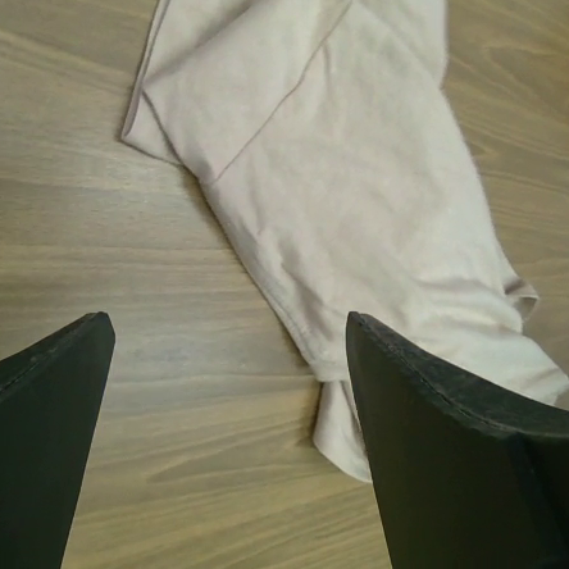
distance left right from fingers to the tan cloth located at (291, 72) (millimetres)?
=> 29 mm to the right
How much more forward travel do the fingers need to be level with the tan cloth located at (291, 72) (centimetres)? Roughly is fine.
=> 16 cm
